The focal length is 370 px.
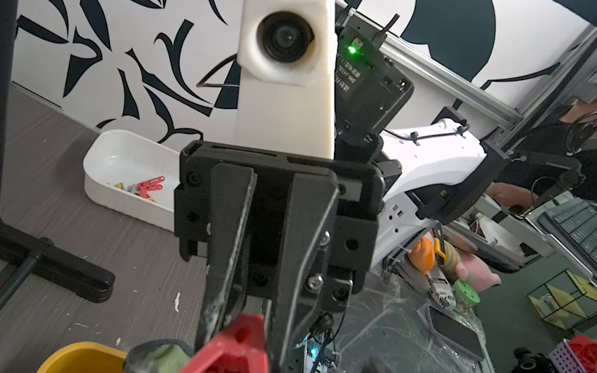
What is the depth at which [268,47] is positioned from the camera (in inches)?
5.78

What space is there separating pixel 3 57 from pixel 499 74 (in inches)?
31.27

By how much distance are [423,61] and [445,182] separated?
0.34 meters

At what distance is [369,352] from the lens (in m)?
0.77

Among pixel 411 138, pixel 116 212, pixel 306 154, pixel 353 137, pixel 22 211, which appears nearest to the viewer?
pixel 306 154

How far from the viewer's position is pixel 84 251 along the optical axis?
1.880ft

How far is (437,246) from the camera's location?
1.05 meters

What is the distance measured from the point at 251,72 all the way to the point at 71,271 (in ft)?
1.65

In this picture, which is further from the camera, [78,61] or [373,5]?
[78,61]

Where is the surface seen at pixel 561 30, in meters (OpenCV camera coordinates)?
(0.454, -0.257, 0.699)

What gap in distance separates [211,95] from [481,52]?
1.740ft

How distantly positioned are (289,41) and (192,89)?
68.7 centimetres

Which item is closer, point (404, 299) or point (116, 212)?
point (116, 212)

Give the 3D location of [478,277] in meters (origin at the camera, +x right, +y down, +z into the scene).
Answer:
(0.478, 0.231, 1.079)

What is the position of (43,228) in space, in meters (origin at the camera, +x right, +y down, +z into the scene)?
(-0.423, 0.065, 0.559)

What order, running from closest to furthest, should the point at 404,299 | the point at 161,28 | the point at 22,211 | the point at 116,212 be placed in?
1. the point at 22,211
2. the point at 116,212
3. the point at 161,28
4. the point at 404,299

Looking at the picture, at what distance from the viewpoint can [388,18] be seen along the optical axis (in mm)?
686

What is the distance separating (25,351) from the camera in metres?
0.44

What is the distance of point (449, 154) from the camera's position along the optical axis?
1.358 feet

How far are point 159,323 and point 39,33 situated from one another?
627 millimetres

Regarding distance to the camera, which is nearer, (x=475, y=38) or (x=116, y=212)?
(x=116, y=212)

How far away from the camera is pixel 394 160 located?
0.35 meters

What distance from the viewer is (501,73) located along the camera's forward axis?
0.74m
